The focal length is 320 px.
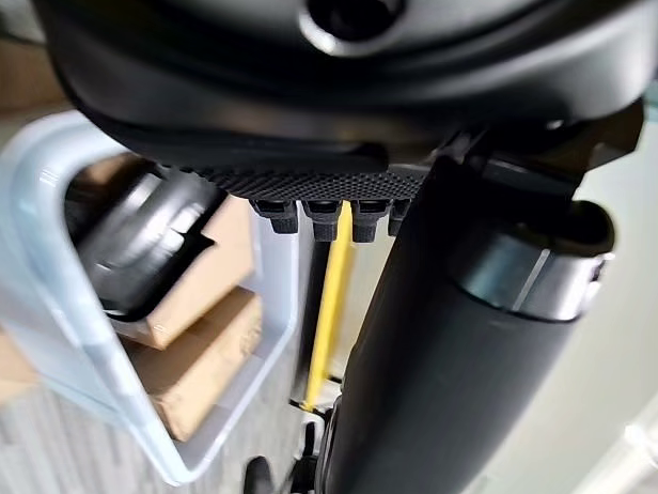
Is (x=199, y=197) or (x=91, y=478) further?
(x=91, y=478)

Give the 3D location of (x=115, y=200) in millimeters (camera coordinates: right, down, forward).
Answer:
(-221, -47, 355)

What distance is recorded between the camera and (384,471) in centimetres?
7.3

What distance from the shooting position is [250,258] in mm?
588

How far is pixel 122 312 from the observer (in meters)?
0.395

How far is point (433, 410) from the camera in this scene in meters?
0.061

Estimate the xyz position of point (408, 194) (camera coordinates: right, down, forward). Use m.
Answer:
(0.023, -0.015, 0.094)

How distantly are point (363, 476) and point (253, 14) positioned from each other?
0.093 meters

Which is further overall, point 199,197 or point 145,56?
point 199,197

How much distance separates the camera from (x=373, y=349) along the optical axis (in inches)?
2.68

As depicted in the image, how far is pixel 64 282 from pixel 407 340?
0.956 ft

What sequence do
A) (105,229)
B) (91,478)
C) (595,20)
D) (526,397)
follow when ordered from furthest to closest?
1. (91,478)
2. (105,229)
3. (526,397)
4. (595,20)

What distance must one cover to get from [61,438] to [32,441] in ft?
0.222

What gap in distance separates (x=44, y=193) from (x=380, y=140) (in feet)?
0.885

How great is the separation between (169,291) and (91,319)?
14.9 centimetres

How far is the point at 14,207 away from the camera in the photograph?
22.9cm

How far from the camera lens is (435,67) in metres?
0.043

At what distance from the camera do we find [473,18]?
39 mm

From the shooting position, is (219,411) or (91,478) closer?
(219,411)

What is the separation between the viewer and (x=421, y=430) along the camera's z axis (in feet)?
0.211

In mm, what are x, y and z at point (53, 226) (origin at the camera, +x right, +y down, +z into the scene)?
(-192, -14, 240)

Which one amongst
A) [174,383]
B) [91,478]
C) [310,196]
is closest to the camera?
[310,196]

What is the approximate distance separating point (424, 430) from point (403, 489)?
0.022m
